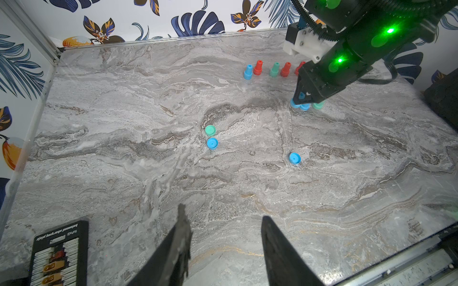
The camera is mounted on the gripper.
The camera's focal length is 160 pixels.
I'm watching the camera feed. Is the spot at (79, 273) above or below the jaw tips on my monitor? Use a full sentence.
In the 2D image, the spot at (79, 273) is below the jaw tips.
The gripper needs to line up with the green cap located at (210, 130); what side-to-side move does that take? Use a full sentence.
Relative to the jaws, the side-to-side position of the green cap located at (210, 130) is 0.037m to the left.
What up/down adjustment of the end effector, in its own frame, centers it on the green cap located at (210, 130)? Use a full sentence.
For the arm to point straight at the green cap located at (210, 130), its up/down shift in the gripper's own frame is 0.082m down.
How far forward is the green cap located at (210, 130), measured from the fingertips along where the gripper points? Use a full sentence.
The approach-axis offset between the TCP and the green cap located at (210, 130) is 0.296m.
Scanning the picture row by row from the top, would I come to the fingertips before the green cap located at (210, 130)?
No.
